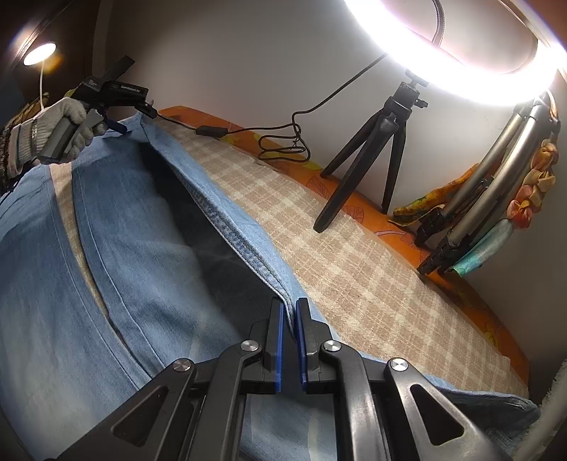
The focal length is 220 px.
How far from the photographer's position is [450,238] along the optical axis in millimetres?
211

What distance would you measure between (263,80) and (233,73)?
0.09m

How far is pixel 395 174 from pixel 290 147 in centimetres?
18.7

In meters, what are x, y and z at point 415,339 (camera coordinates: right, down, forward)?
(0.140, 0.101, 0.186)

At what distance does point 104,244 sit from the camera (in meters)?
0.14

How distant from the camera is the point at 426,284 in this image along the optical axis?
24.9 centimetres

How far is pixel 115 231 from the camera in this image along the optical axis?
0.500 feet

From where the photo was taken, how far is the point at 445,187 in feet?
0.80

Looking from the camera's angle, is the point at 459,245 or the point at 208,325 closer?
the point at 208,325

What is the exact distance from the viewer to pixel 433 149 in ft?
0.78

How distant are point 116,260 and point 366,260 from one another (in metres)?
0.25

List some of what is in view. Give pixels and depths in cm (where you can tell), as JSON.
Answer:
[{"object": "inline switch", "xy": [210, 131], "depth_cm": 33.3}, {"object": "black mini tripod", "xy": [368, 159], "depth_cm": 22.4}, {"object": "beige checked blanket", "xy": [354, 266], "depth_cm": 23.0}, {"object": "bright ring light", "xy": [460, 53]}]

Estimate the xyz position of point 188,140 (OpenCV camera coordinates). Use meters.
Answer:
(-0.162, -0.176, 0.315)

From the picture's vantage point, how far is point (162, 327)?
0.12 m

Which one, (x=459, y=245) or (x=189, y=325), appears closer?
(x=189, y=325)

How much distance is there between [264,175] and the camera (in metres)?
0.29

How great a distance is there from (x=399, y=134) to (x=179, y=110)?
19.60 inches

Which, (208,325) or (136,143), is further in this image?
(136,143)
